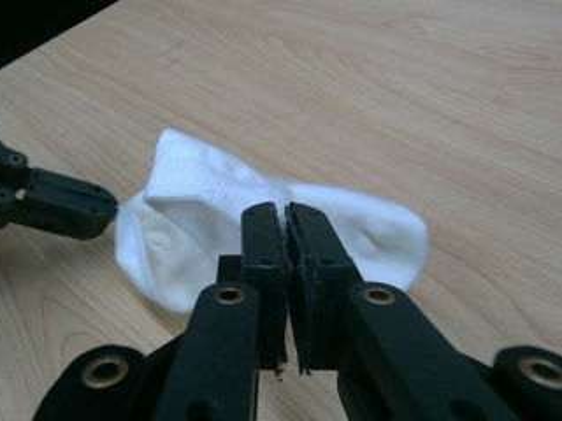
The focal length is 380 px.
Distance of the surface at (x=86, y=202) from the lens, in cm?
17.2 centimeters.
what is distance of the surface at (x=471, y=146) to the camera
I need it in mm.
Depth: 198 millimeters.
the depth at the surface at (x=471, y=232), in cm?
Estimated at 16.9 centimeters.
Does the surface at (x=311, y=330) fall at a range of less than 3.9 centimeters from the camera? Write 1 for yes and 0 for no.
0
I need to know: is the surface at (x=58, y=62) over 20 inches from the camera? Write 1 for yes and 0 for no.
0
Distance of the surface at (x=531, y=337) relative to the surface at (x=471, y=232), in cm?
It comes to 4.6 centimeters.
